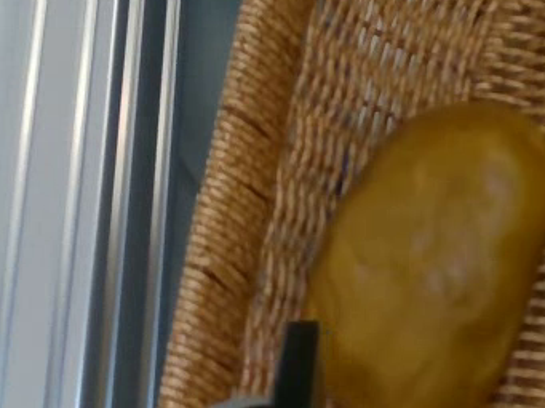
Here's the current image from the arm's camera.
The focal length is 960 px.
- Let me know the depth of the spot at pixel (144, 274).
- Maybe 0.420 m.
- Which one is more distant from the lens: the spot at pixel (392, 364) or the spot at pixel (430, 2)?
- the spot at pixel (430, 2)
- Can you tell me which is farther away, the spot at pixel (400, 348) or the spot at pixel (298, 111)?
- The spot at pixel (298, 111) is further away.
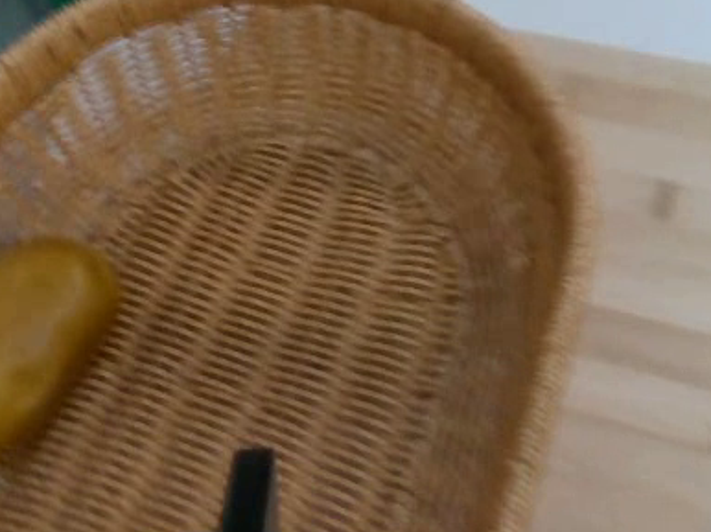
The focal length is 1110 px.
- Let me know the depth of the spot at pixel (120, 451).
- Maybe 0.440 m.
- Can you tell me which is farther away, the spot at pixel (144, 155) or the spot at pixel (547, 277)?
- The spot at pixel (144, 155) is further away.
